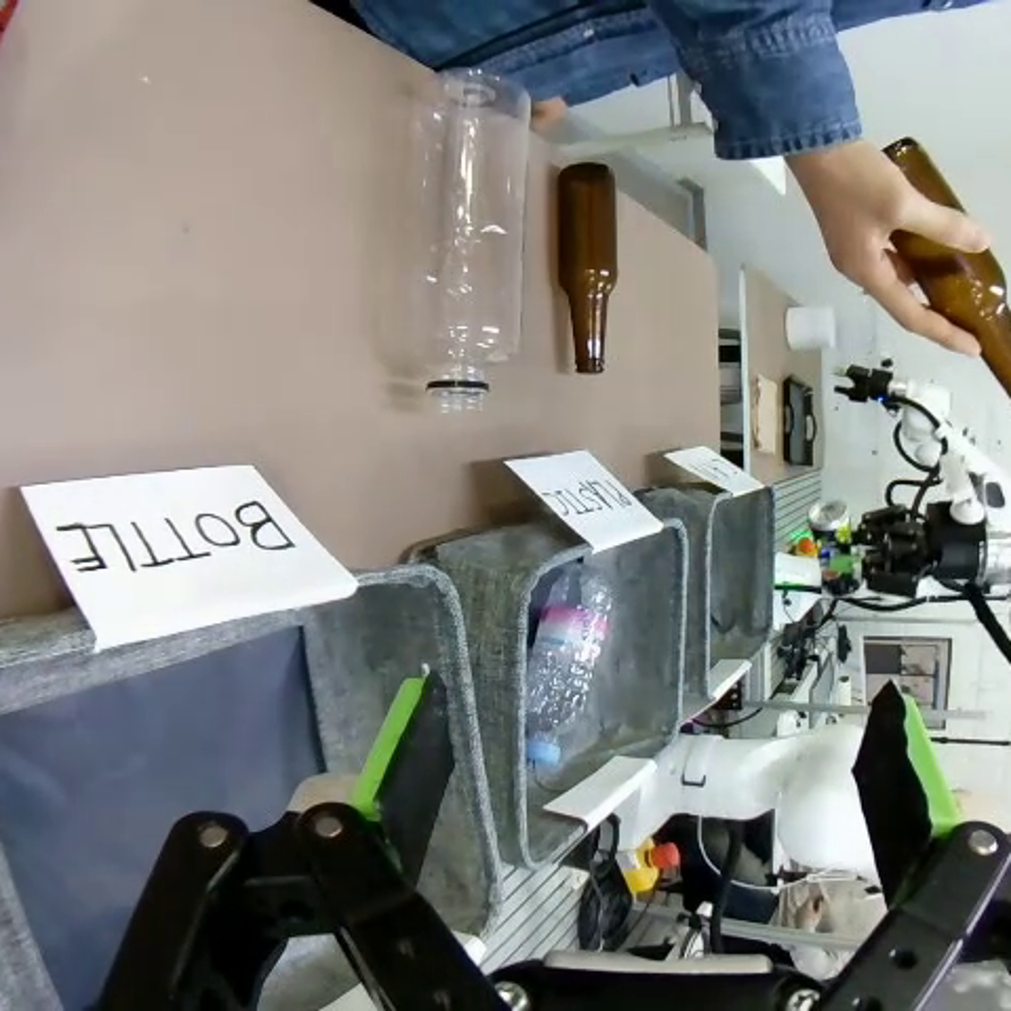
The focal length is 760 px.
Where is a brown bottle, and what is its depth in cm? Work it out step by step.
Location: (586, 190)
Endpoints: (559, 267), (616, 267)
Apparent size = 616 - 559 = 57 px
True size ≈ 5.2 cm
Distance = focal length × true size / apparent size = 760 × 5.2 / 57 = 69.3 cm
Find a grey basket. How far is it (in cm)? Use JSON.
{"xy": [731, 609], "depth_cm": 104.4}
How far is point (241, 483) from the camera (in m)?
0.346
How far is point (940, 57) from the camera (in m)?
2.407
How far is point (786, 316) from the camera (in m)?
2.370
